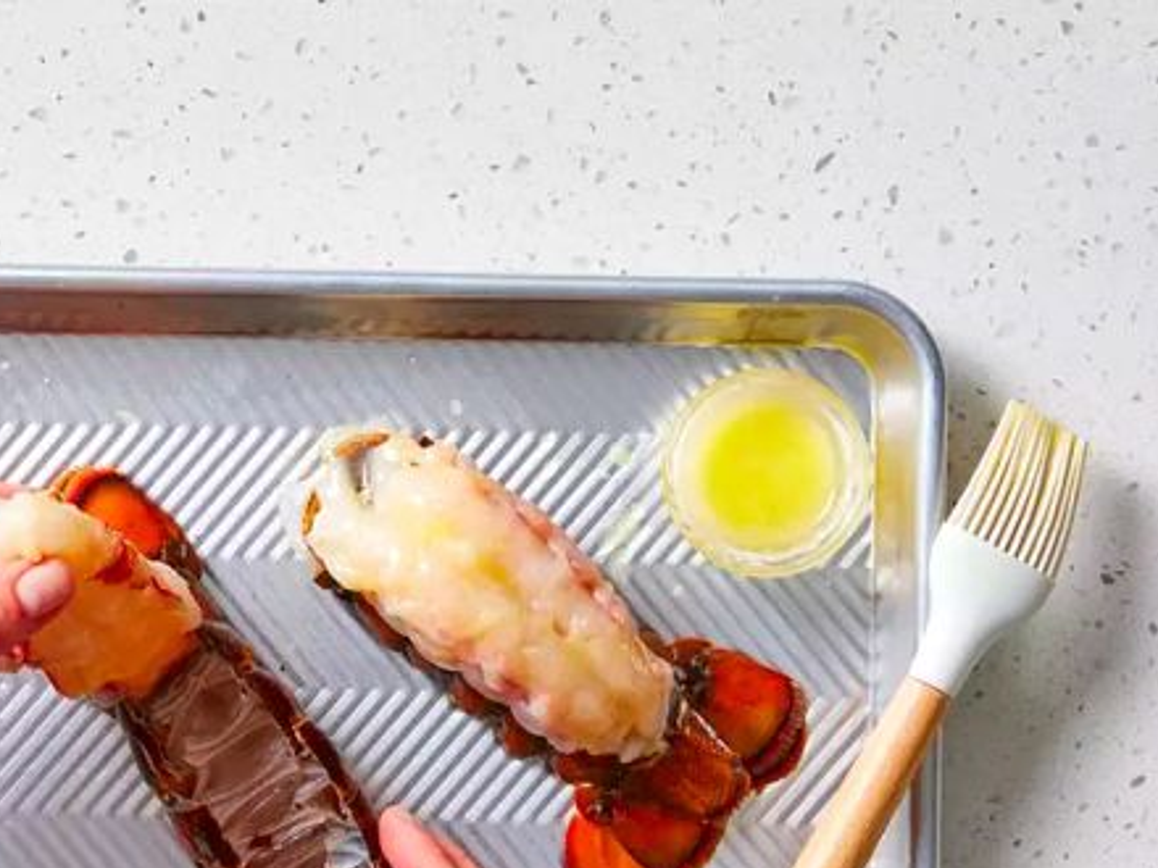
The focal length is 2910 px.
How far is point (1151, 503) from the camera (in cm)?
86.0
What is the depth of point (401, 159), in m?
0.858
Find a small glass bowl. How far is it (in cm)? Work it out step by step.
Position in the image: (811, 422)
Edges: (661, 430), (867, 508)
Span in pixels = √((867 − 661)² + (508 − 430)²) = 220 px
Physical span ≈ 6.4 cm
Depth = focal length × physical span / span in pixels = 2910 × 6.4 / 220 = 84.7 cm
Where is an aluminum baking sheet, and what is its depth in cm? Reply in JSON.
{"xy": [217, 427], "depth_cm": 85.1}
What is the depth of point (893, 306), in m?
0.832
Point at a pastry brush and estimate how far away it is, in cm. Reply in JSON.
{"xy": [867, 798], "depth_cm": 81.4}
